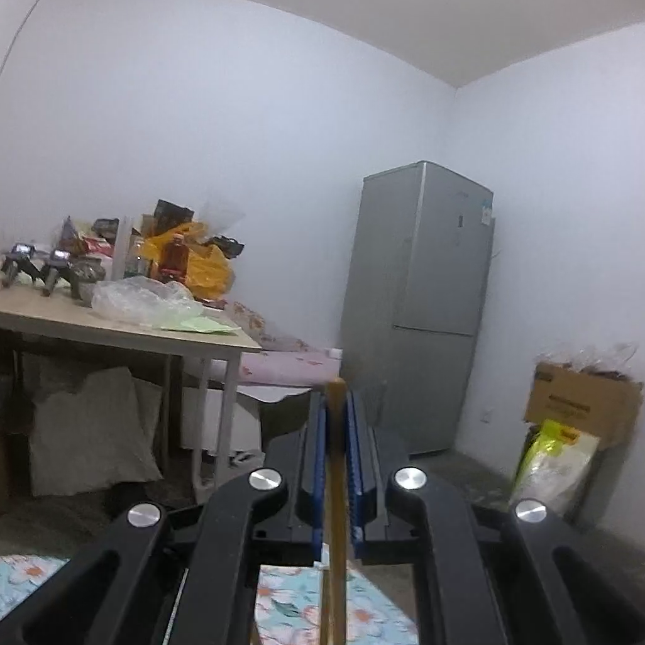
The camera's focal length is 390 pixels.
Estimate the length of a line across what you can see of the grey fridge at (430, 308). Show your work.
Real span ≈ 80.4 cm
Edges: (346, 295), (480, 317)
Span in the image = sqrt((480 - 346)^2 + (317 - 295)^2) = 136 px
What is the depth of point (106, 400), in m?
1.21
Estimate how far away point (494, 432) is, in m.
2.01
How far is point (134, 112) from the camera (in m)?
1.74
